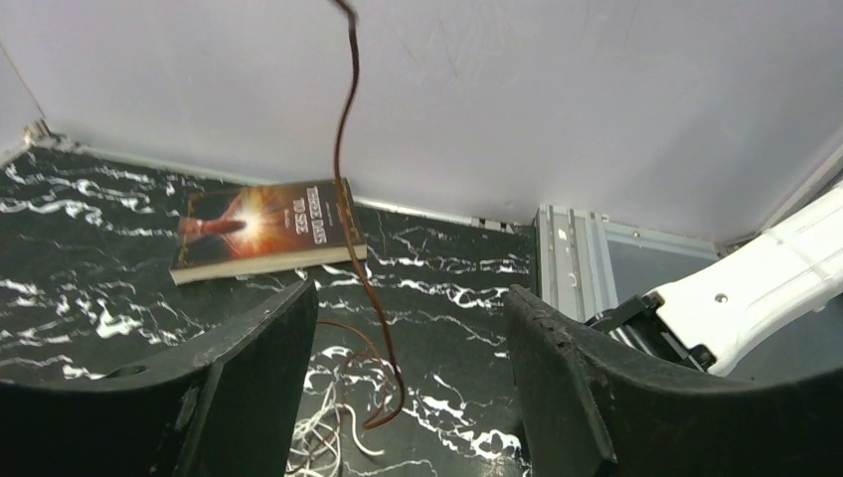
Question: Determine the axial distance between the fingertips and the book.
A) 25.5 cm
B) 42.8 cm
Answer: A

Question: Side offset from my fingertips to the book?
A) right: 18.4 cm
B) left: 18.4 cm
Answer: B

